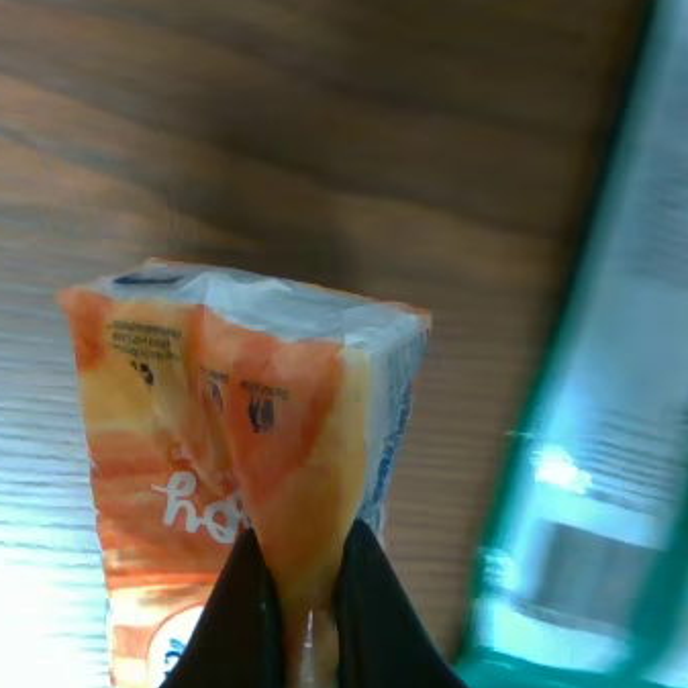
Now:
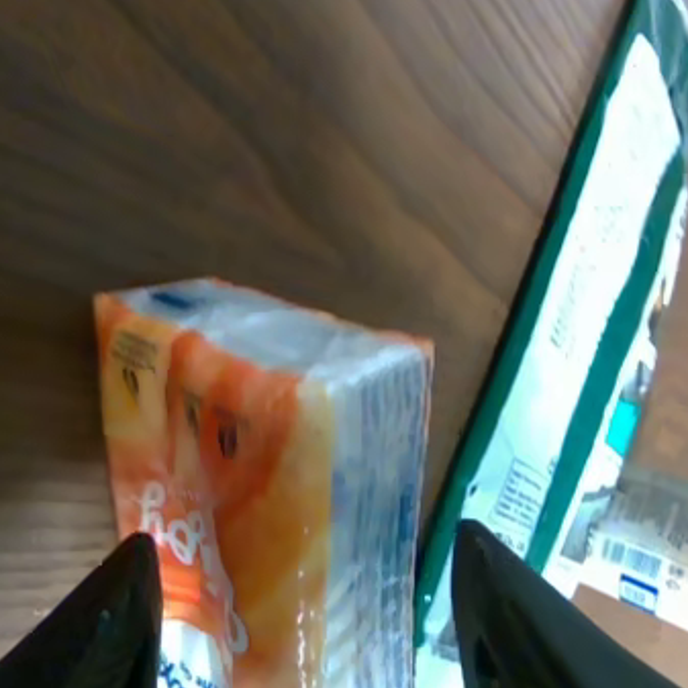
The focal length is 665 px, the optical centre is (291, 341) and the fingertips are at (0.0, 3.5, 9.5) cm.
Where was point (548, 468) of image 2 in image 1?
[672, 417]
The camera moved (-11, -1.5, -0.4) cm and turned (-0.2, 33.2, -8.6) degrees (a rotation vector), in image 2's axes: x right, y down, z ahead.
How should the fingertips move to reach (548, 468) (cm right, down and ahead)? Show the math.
Match in image 1: (672, 417)
Lens distortion: small
Corrected for the turn = (672, 417) rotated by (0.2, -33.2, 8.6) degrees = (240, 427)
Disparity in x = 240 - 548 = -308 px
Pixels from centre = 240 - 291 = -51 px
Depth = (focal length × move right - pixels from centre × move ahead) / disparity = (665 × (-11) - (-51) × (-0.4)) / (-308) = (-7315 - 20.4) / (-308) = -7335.4 / (-308) = 23.8 cm
Right of the camera = (x - centre x) × depth / focal length = (548 - 291) × 23.8 / 665 = 9.2 cm
Down from the camera = (y - centre y) × depth / focal length = (468 - 341) × 23.8 / 665 = 4.5 cm
From the fingertips = (right, down, depth) - fingertips = (9.2, 4.5, 23.8) - (0.0, 3.5, 9.5) = (9.2, 1.0, 14.3) cm
Between the fingers? no
